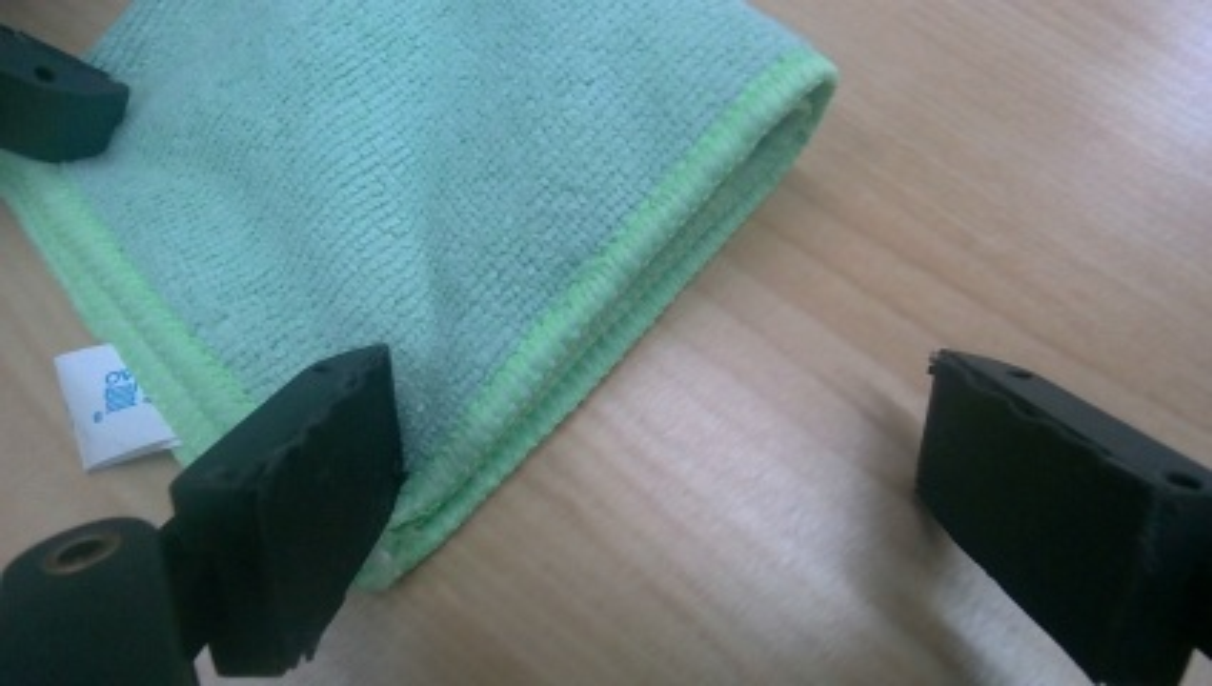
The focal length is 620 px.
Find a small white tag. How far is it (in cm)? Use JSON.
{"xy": [118, 427], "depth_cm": 10.4}
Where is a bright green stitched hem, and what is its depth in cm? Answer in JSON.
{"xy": [578, 364], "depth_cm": 10.1}
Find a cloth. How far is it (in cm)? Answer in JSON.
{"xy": [438, 178], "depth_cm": 9.5}
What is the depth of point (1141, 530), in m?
0.056
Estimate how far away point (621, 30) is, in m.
0.092
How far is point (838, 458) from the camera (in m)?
0.103
